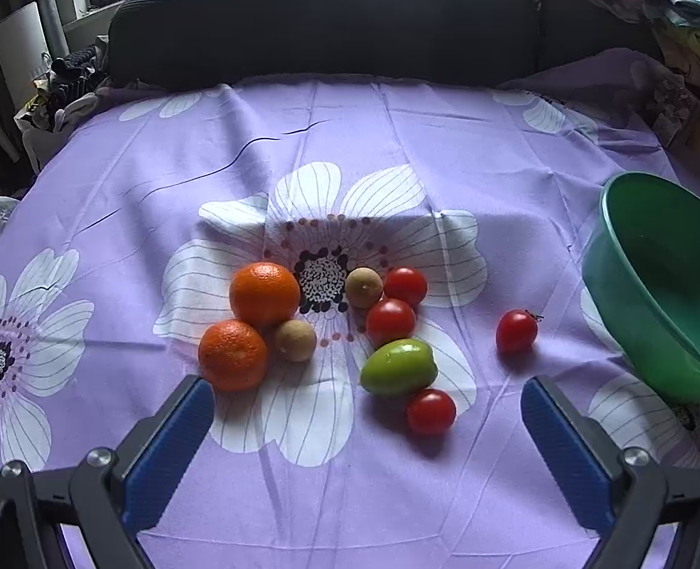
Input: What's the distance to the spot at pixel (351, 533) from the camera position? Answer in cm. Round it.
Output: It's roughly 15 cm from the lens.
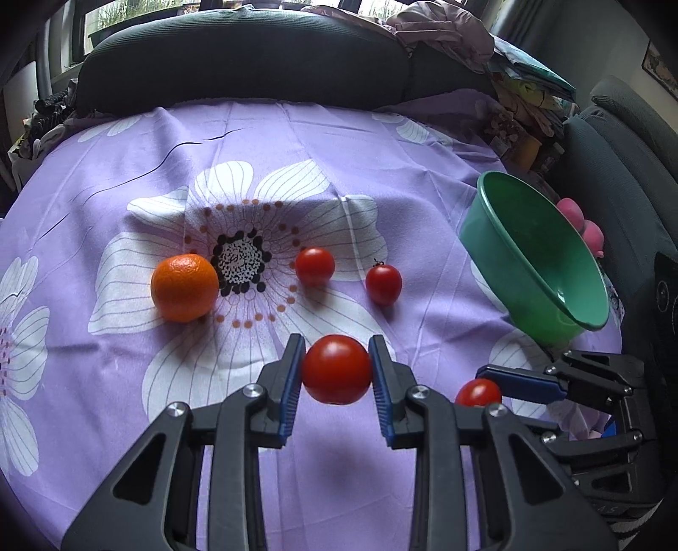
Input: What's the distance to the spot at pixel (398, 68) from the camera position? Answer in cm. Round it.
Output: It's roughly 43 cm from the lens.
